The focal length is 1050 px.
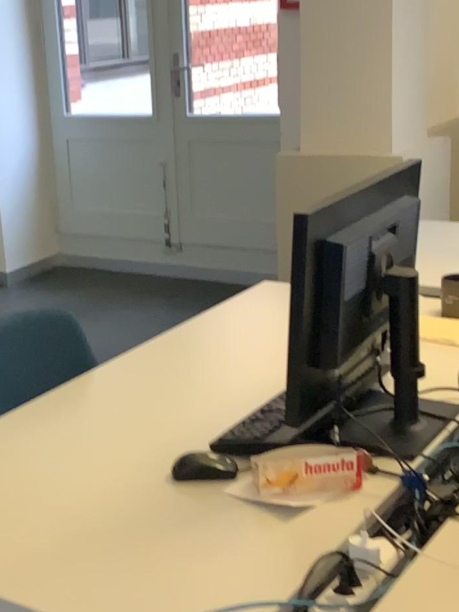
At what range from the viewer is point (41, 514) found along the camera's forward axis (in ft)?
5.43

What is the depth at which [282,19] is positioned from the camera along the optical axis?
3658 mm

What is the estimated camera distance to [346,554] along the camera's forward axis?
1.53m

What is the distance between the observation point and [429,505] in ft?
5.74

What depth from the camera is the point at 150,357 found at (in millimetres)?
2362

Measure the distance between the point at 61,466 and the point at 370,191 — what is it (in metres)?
0.73

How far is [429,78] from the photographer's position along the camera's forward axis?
4.38m

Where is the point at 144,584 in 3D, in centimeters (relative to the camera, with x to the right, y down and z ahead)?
(-12, 38, 145)

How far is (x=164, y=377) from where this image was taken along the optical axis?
2.24 m

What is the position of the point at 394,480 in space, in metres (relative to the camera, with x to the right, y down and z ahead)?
(0.27, 0.28, 1.73)

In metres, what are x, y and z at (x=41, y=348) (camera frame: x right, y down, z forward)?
(-0.41, 0.09, 2.25)

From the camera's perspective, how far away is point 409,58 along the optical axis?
11.5ft

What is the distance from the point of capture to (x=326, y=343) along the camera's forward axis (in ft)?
5.74
